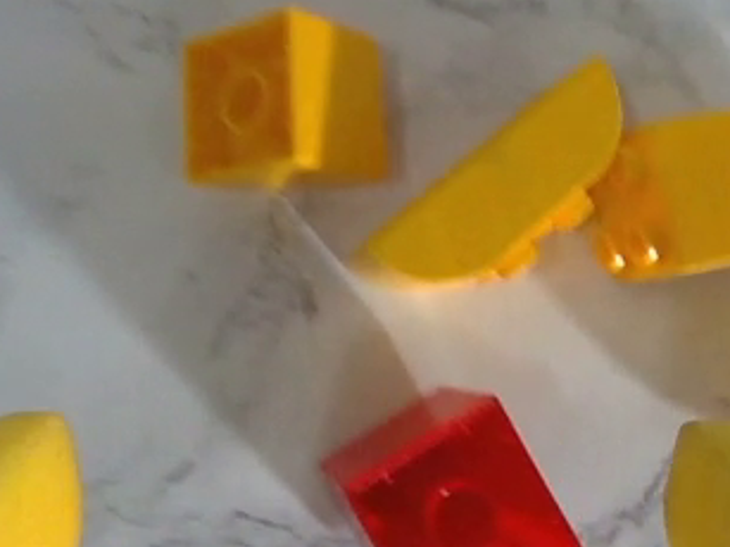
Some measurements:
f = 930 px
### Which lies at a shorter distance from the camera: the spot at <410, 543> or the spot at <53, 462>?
The spot at <53, 462>

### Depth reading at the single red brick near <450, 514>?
0.166 m

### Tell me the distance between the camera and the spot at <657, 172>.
0.189 m

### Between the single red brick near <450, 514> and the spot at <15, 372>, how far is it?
0.093 m

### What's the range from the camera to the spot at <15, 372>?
0.194 m

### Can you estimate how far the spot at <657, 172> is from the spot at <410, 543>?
0.088 m

